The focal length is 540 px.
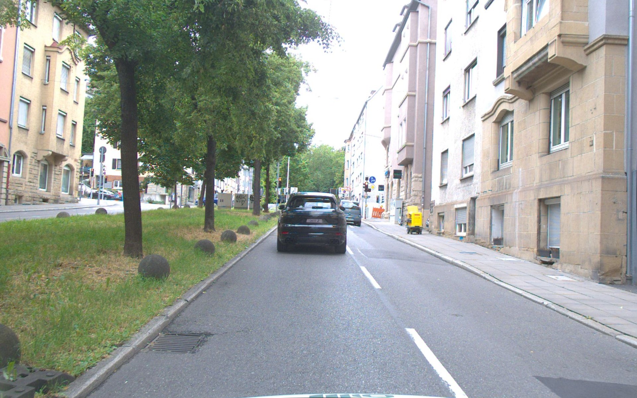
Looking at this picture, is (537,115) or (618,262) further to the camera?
(537,115)

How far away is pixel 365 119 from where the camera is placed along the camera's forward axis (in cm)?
6899

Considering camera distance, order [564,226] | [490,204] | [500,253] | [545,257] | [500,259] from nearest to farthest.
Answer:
[564,226] < [545,257] < [500,259] < [500,253] < [490,204]

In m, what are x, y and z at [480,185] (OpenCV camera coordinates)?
(6.25, -0.38, 21.38)

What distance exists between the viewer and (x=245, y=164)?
36.0 meters

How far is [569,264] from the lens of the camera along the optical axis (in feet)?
44.8

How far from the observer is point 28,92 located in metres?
34.0

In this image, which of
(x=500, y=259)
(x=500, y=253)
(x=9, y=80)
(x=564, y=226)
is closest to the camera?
(x=564, y=226)

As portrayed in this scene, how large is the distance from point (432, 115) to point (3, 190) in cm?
2676

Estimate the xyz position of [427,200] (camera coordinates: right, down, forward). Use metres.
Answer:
(6.73, 0.29, 34.80)

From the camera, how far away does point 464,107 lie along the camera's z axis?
2407 cm

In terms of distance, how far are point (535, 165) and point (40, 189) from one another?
32.4 m

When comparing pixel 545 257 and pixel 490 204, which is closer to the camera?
pixel 545 257

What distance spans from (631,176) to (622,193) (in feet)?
1.38

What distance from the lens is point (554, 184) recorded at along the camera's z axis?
48.3 ft

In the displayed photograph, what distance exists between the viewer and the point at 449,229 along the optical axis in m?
25.5

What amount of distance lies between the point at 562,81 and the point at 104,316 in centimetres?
1335

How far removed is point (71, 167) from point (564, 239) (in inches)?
1478

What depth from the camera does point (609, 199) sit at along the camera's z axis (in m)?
12.2

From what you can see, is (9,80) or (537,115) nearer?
(537,115)

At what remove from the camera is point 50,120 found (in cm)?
3588

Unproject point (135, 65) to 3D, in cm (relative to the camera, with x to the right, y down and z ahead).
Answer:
(-363, -240, 1034)

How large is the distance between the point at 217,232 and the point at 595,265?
11482 millimetres
